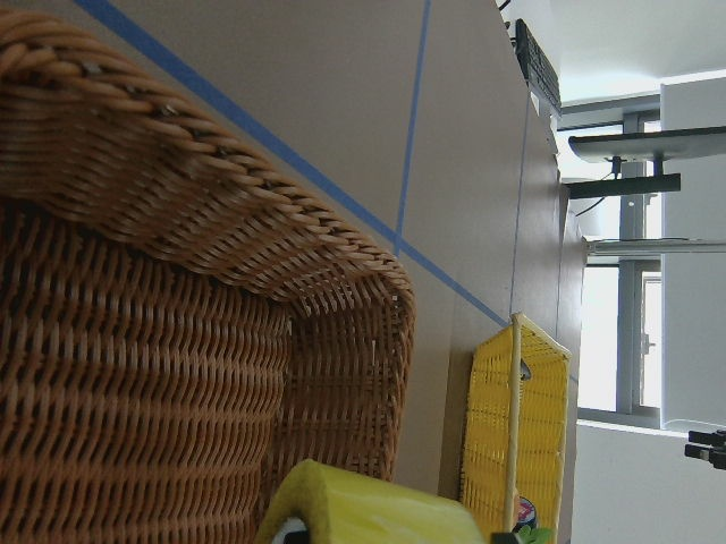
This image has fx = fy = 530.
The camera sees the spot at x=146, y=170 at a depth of 17.4 centimetres.
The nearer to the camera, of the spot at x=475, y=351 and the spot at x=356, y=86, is the spot at x=356, y=86.
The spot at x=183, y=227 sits 20.4 centimetres from the camera.
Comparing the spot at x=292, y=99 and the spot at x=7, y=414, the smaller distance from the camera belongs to the spot at x=7, y=414.
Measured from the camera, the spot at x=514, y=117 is 78.9 centimetres away.
